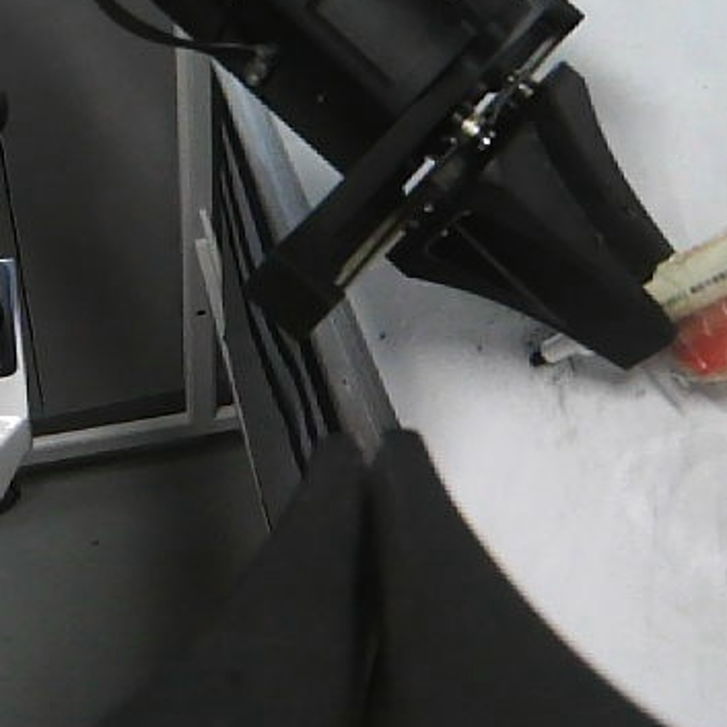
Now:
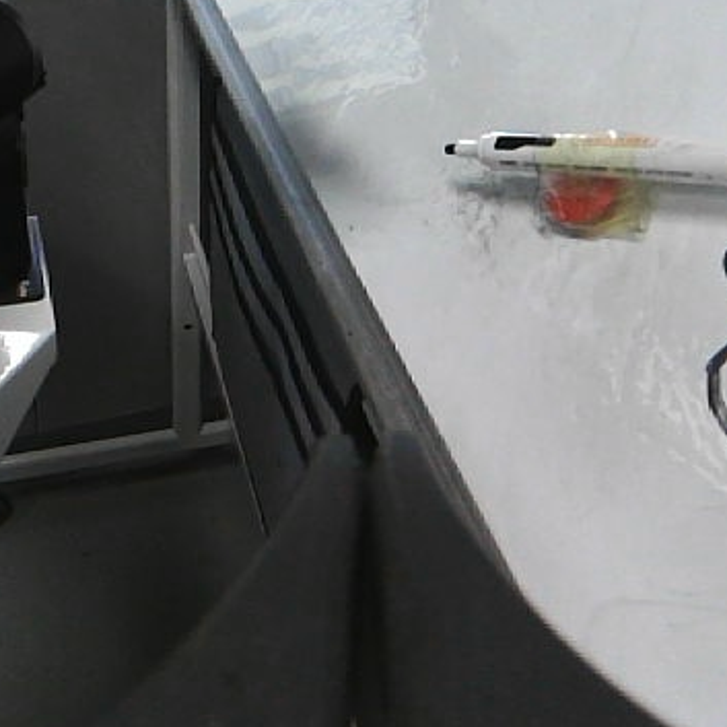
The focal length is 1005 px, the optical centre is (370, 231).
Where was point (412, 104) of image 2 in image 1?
hidden
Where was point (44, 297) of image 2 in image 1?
[17, 369]
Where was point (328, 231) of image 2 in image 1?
[353, 338]
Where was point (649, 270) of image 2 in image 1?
out of view
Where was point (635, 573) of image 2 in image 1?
out of view
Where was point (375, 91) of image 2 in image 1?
hidden
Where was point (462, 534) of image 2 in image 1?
on the gripper
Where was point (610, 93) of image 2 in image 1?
out of view
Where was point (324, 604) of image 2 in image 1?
on the gripper
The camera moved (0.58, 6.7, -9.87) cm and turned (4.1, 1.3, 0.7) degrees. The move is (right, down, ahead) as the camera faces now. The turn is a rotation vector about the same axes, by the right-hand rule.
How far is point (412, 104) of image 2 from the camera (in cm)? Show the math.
Match in image 1: hidden, so can't triangulate
Depth by eye ≈ 48.1 cm
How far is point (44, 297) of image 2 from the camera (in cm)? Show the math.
Match in image 1: (17, 369)
Lens distortion: small
With the camera's turn undone = (17, 369) rotated by (-4.1, -1.3, -0.7) degrees = (-11, 449)
Disparity in y = 449 - 297 = 152 px
Pixels from centre = 449 - 231 = 218 px
Depth = (focal length * move down - pixels from centre * move ahead) / disparity = (1005 * 6.7 - 218 * (-9.87)) / 152 = (6733.5 - (-2151.66)) / 152 = 8885.16 / 152 = 58.5 cm
